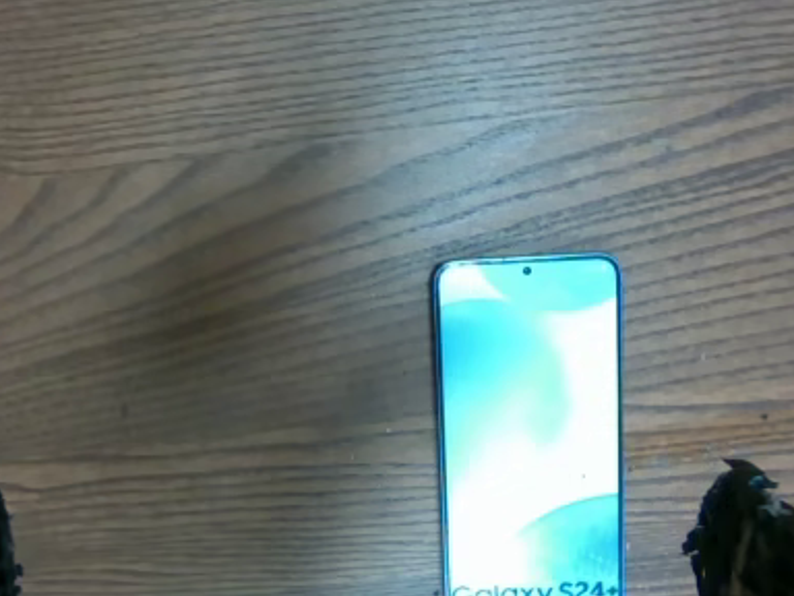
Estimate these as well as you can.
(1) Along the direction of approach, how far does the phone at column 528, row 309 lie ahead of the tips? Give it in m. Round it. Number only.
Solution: 0.17
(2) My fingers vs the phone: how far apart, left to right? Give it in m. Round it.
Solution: right 0.08
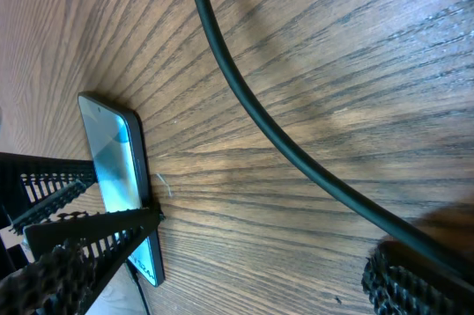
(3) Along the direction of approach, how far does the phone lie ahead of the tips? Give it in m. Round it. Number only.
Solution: 0.10
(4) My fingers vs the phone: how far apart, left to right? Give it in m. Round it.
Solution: left 0.08
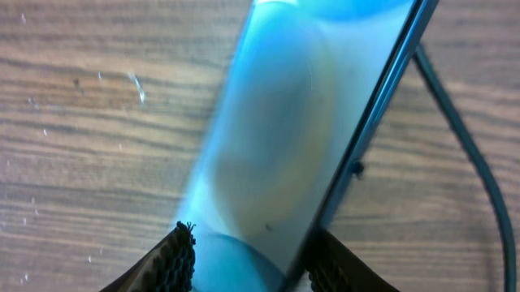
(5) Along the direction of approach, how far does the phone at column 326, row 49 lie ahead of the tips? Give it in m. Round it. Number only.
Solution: 0.06
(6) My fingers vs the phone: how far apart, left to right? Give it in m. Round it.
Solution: right 0.03
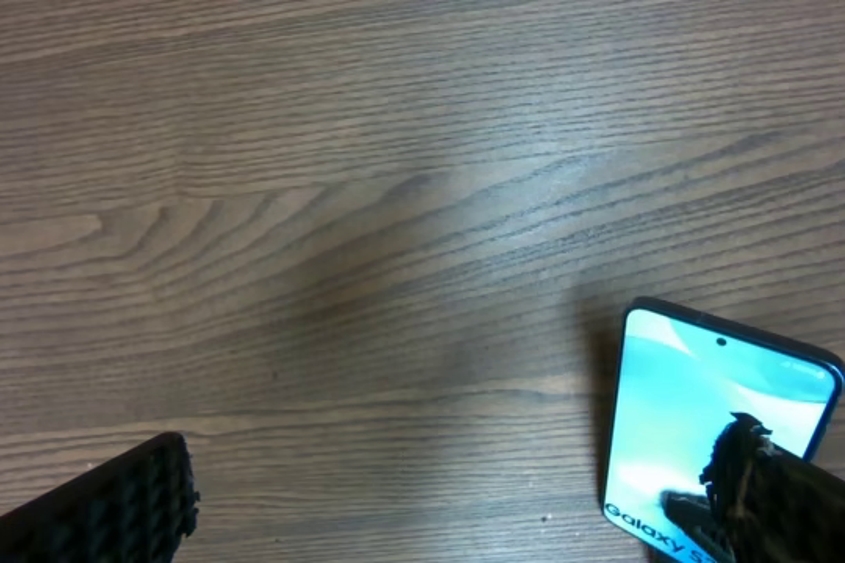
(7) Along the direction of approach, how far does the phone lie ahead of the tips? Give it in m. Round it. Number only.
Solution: 0.10
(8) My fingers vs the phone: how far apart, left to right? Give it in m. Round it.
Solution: right 0.11
